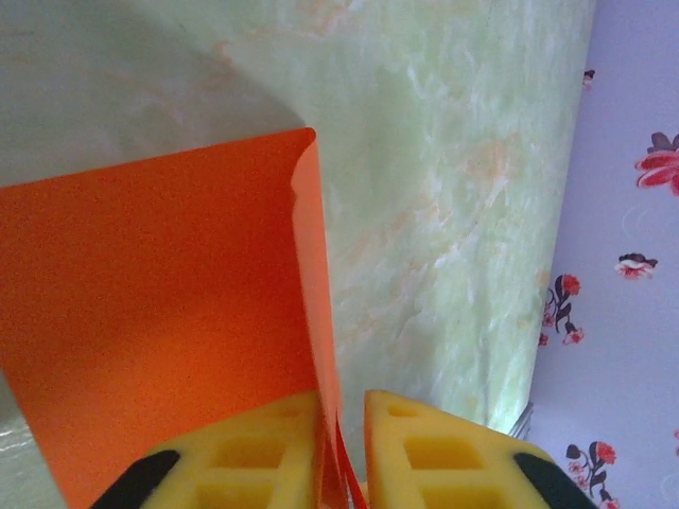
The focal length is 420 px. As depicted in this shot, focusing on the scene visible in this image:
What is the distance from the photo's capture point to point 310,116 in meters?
0.14

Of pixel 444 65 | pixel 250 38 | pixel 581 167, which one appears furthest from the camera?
pixel 581 167

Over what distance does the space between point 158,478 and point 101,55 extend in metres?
0.08

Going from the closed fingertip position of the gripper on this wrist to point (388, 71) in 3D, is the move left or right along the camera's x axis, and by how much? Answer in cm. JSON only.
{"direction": "right", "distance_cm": 2.0}

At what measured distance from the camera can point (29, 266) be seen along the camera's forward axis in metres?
0.08

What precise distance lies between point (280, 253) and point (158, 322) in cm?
4.4

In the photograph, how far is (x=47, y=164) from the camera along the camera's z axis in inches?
3.30

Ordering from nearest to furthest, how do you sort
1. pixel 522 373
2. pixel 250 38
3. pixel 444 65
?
pixel 250 38, pixel 444 65, pixel 522 373

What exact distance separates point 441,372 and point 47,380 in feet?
0.81

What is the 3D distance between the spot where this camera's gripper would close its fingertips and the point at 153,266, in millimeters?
55

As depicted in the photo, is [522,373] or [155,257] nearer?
[155,257]

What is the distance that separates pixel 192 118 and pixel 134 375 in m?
0.07

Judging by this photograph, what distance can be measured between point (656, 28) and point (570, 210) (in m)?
0.24

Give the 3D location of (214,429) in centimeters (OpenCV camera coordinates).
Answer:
(-2.2, 3.0, 7.2)

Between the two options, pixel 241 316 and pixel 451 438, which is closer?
pixel 451 438

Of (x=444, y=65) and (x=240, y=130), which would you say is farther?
(x=444, y=65)

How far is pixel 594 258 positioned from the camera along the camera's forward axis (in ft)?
1.90

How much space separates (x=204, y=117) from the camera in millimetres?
110

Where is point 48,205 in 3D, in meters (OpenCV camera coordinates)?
(-0.059, -0.010, 0.084)

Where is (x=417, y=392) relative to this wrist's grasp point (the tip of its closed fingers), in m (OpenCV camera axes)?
(0.048, 0.057, 0.165)

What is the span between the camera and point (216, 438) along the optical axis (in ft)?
0.23

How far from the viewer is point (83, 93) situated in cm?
8.7

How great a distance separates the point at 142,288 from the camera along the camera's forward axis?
102 mm

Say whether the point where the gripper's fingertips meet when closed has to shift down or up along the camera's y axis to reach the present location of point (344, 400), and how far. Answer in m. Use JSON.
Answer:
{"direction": "down", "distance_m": 0.037}

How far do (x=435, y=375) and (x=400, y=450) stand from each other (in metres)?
0.23

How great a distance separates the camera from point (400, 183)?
19.9 cm

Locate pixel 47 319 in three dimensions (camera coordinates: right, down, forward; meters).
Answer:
(-0.062, 0.014, 0.087)
